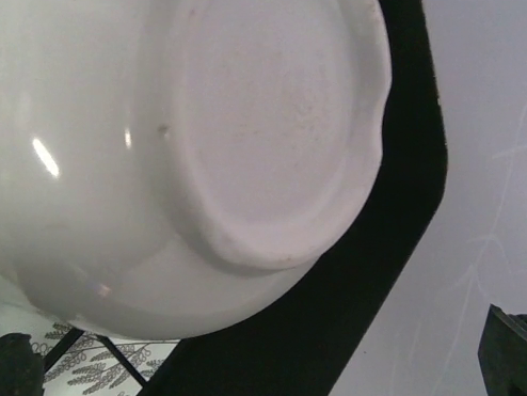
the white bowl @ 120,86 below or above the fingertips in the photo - Above.
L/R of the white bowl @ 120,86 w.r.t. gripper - Left.
